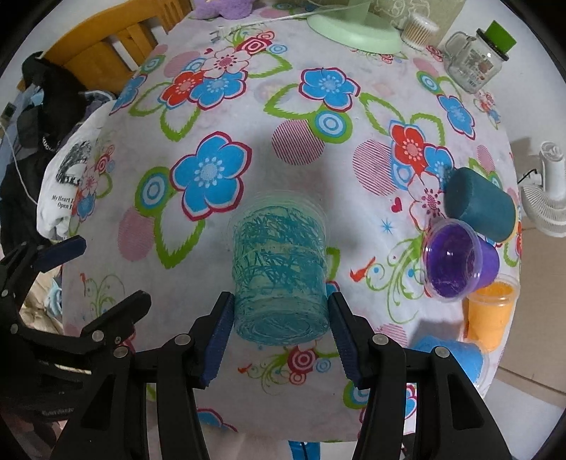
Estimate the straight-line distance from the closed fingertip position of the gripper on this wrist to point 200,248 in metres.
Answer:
0.11

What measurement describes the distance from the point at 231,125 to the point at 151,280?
0.609 ft

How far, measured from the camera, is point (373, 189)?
202 mm

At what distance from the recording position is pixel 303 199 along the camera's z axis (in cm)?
20.1

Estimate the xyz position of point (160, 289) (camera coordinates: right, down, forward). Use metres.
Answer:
(-0.123, 0.049, 0.194)

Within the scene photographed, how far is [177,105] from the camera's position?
212mm

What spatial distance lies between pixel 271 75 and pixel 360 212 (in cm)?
20.1

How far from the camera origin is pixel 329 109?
0.21 metres

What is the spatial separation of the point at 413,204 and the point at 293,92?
0.612 feet

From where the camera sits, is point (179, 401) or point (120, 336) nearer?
point (179, 401)

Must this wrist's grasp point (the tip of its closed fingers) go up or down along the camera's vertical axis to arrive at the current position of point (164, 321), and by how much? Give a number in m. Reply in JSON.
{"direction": "down", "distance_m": 0.046}

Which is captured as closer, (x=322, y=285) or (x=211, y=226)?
(x=322, y=285)

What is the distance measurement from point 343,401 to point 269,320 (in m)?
0.17

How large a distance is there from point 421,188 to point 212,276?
23.9 cm

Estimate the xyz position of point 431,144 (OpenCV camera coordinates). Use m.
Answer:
(0.189, -0.123, 0.207)

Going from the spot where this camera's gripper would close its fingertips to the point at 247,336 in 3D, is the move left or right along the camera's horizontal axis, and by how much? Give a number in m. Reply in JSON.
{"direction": "left", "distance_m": 0.020}

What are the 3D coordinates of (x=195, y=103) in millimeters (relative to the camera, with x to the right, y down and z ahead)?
(-105, -169, 212)

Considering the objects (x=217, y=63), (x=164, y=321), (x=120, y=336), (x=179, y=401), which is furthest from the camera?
(x=217, y=63)

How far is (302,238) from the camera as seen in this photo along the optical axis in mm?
121

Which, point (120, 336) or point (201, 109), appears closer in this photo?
point (120, 336)

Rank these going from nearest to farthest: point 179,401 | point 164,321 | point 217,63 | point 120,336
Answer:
point 179,401
point 120,336
point 164,321
point 217,63

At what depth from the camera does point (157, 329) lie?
0.624 feet

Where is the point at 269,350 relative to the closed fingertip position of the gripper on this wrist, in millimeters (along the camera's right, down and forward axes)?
(-13, 67, 60)

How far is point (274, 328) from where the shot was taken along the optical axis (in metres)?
0.10

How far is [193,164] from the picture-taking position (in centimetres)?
20.5

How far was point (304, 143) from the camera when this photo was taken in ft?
0.68

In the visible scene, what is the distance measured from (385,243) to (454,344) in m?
0.14
